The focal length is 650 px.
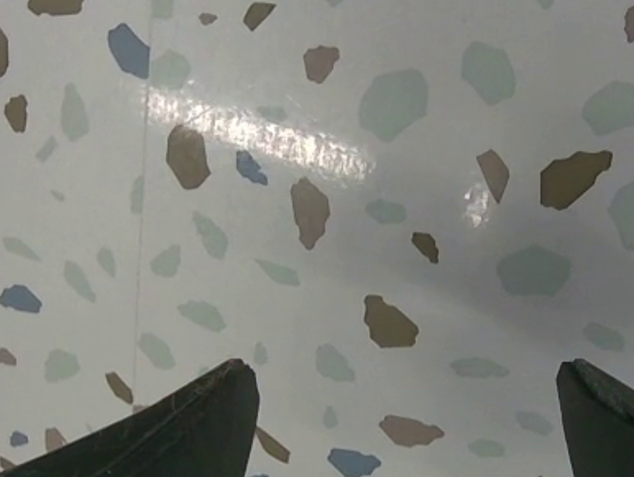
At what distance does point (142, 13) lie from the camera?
19.2cm

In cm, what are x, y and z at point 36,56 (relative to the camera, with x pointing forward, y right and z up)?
(21.1, -8.2, 5.3)

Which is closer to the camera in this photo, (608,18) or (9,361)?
(608,18)

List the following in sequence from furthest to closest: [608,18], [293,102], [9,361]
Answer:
[9,361] > [293,102] > [608,18]

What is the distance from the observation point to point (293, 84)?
181 millimetres

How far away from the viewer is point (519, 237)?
169 mm

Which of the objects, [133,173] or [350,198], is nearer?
[350,198]

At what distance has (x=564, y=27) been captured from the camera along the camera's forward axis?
149 mm

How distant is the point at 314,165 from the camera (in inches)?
7.32

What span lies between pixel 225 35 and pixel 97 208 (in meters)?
0.074

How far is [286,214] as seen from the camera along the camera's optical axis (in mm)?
194

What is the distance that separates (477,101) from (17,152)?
0.151m

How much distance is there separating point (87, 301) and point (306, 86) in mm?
115

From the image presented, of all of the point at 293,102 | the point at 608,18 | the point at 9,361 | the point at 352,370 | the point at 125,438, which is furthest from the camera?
the point at 9,361

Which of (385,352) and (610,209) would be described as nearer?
(610,209)

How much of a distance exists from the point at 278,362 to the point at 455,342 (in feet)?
0.200

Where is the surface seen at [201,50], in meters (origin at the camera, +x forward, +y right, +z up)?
(0.188, -0.031, 0.051)

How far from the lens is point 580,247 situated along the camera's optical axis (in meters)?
0.163

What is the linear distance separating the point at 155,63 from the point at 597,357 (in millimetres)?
150

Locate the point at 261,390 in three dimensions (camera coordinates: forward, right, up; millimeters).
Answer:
(221, -18, -52)

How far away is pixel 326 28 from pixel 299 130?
0.091 ft

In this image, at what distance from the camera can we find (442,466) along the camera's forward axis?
0.203 metres

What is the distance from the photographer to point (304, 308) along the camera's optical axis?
0.666 ft
